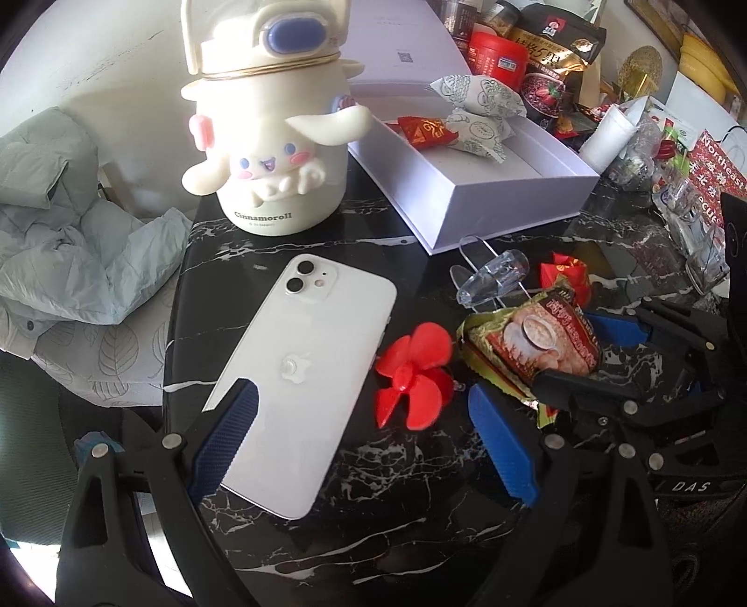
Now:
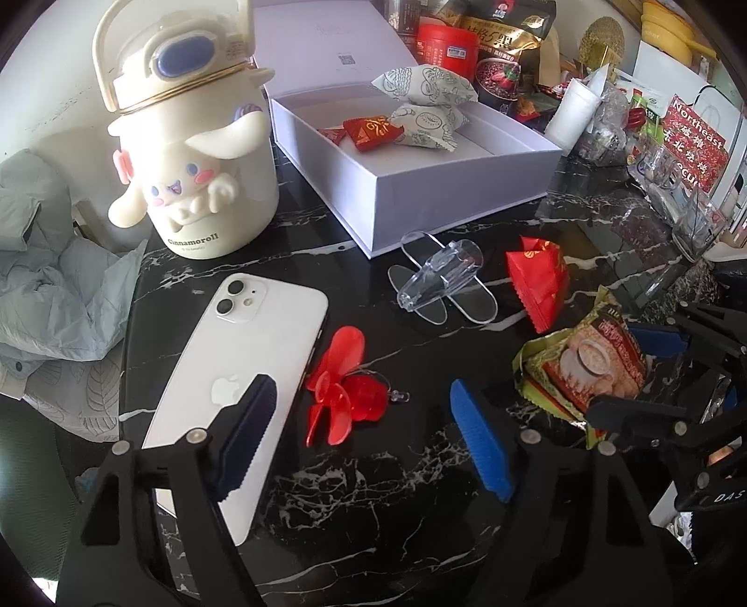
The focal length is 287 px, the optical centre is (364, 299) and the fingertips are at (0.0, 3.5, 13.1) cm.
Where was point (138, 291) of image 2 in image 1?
[188, 260]
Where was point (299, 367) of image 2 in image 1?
[371, 350]
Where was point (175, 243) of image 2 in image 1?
[244, 216]
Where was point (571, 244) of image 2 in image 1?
[594, 263]
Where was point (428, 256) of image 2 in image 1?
[483, 259]
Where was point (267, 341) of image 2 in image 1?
[338, 323]
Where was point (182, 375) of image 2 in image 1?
[247, 349]
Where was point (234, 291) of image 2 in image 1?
[304, 271]
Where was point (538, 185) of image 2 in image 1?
[574, 205]
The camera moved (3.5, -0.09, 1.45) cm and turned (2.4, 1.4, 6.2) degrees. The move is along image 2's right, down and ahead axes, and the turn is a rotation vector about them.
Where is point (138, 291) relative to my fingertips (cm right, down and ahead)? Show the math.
In image 1: (188, 260)
Lens distortion: too large to triangulate
Depth by eye ~ 16.9 cm
Right of the camera ~ -17.3 cm
Down from the camera ~ -0.6 cm
Offset = (right, down, depth) - fingertips = (-17.3, -0.6, 16.9) - (0.0, 3.5, 13.1) = (-17.3, -4.1, 3.8) cm
Between the fingers? no
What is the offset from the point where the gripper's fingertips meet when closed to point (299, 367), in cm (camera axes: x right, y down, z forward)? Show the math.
In image 1: (371, 350)
Lens distortion: small
With the camera's turn undone = (371, 350) rotated by (-2.4, -1.4, -6.2) degrees = (370, 362)
Shift in x = 370 - 299 = 71 px
Pixels from centre = 370 - 364 = 6 px
Depth = (focal length * move right - pixels from centre * move ahead) / shift = (287 * 3.5 - 6 * 1.45) / 71 = (1004.5 - 8.7) / 71 = 995.8 / 71 = 14.0 cm
Right of the camera ~ -3.3 cm
Down from the camera ~ 3.5 cm
Offset = (right, down, depth) - fingertips = (-3.3, 3.5, 14.0) - (0.0, 3.5, 13.1) = (-3.3, 0.0, 0.9) cm
Between the fingers? maybe
